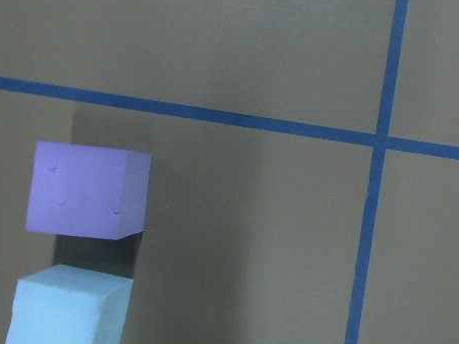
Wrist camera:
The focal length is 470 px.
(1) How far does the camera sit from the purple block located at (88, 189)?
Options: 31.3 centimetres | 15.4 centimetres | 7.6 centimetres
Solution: 31.3 centimetres
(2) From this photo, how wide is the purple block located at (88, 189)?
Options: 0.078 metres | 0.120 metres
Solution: 0.078 metres
